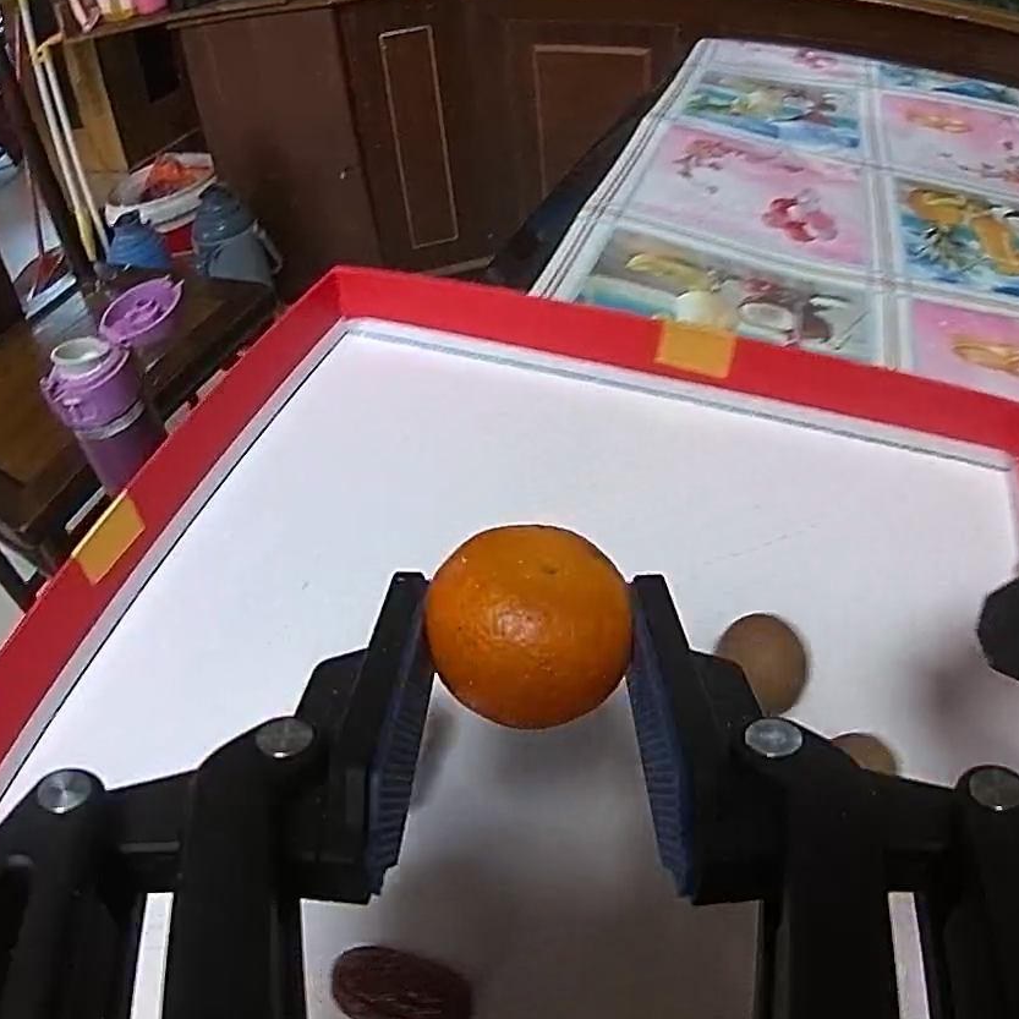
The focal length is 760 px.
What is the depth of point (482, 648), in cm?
9.9
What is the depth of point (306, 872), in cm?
6.3
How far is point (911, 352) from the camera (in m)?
0.284
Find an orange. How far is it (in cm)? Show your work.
Position in the image: (526, 618)
Opposite edges: (425, 626), (630, 626)
Span in the image = 630 - 425 = 205 px
True span: about 2.9 cm
Distance = focal length * true span / span in the image = 760 * 2.9 / 205 = 10.8 cm
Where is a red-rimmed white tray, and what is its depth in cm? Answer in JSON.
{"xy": [404, 414], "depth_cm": 25.0}
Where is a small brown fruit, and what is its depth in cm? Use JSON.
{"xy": [765, 645], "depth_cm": 15.5}
